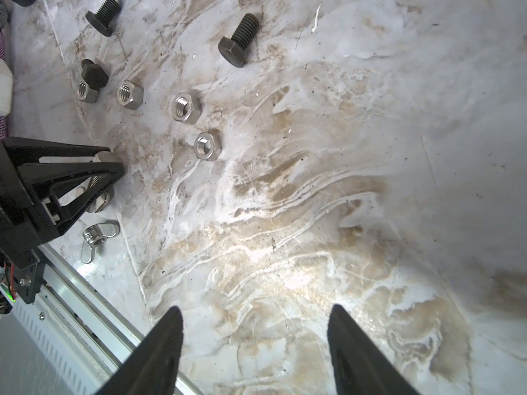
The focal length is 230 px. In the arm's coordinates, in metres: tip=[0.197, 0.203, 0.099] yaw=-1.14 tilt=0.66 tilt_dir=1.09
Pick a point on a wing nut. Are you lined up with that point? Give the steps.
Wing nut: at (99, 236)
Going straight down, the gripper lands at: (307, 263)
Offset right in the picture ≈ -0.224 m
Offset up in the picture ≈ 0.004 m
Picture right, in the arm's axes = (cos(yaw), sin(yaw)) = (cos(-1.14), sin(-1.14)) = (0.418, -0.909)
Picture up, in the arm's axes = (-sin(yaw), cos(yaw)) = (0.909, 0.418)
Move = offset right * picture right + offset up * picture up = -0.224 * (0.418, -0.909) + 0.004 * (0.909, 0.418) = (-0.090, 0.205) m
New position = tip + move = (0.197, 0.203) + (-0.090, 0.205) = (0.107, 0.408) m
Distance to move = sqrt((-0.090)^2 + 0.205^2) = 0.224 m
Lined up (within 0.02 m)? 0.224 >= 0.02, so no
